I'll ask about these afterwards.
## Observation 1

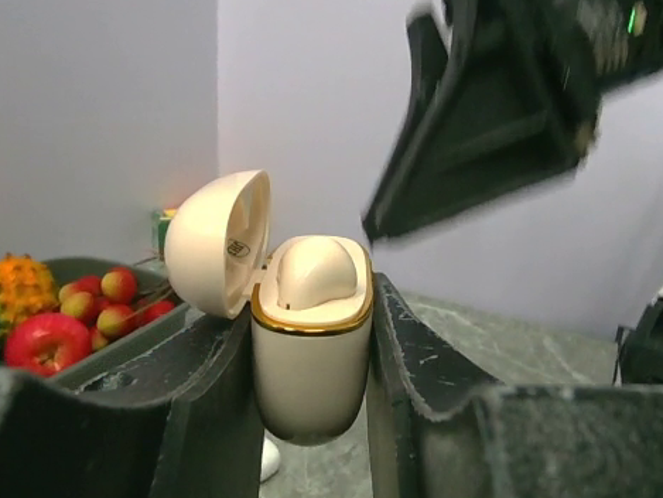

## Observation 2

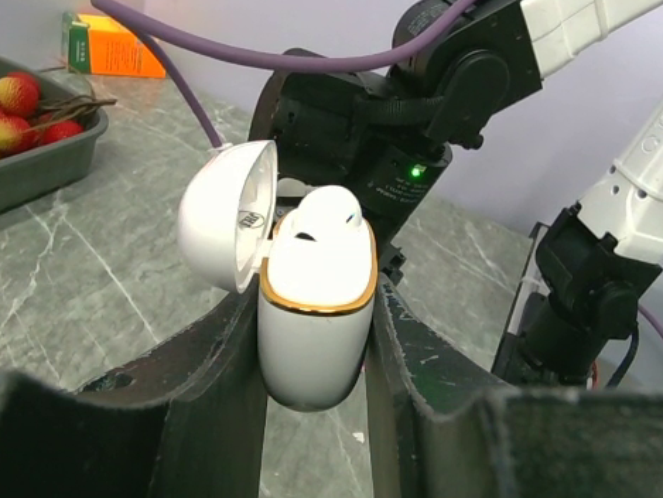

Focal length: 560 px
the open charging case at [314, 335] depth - 10.2 centimeters
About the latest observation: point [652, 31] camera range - 60.5 centimeters
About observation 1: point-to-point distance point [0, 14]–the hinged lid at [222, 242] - 75.3 centimeters
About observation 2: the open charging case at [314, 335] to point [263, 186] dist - 4.5 centimeters
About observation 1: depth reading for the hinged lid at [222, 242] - 9.5 centimeters
